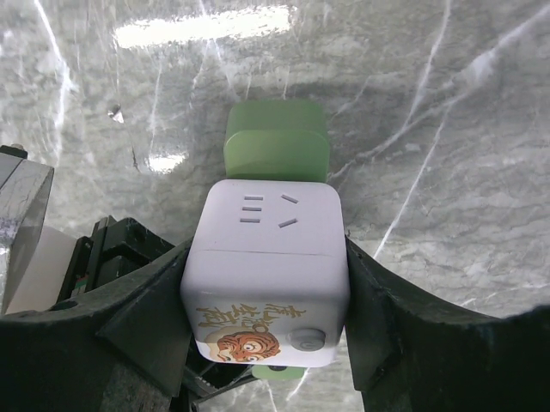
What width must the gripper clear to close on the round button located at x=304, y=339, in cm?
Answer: approximately 1.2 centimeters
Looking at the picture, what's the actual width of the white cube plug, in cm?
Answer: approximately 5.5 centimeters
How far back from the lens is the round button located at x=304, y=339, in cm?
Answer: approximately 11.9 centimeters
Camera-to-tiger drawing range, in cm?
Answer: approximately 12.5 centimeters
